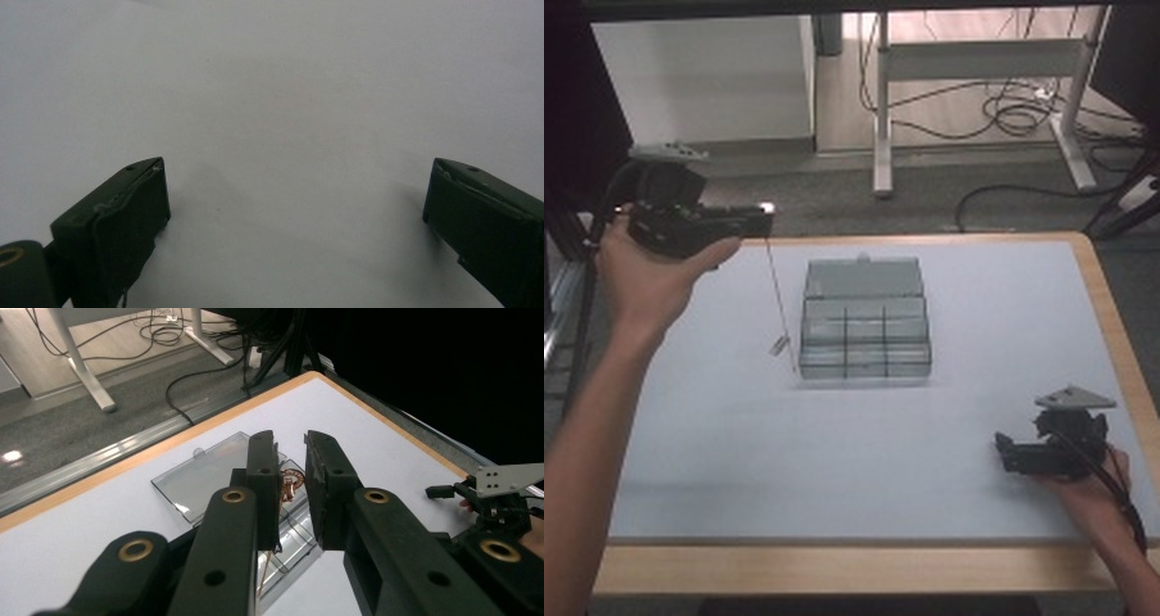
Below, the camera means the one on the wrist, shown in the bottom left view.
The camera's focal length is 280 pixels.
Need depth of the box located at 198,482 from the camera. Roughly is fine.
About 45 cm.
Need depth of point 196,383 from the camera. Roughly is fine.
About 161 cm.
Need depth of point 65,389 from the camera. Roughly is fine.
About 143 cm.
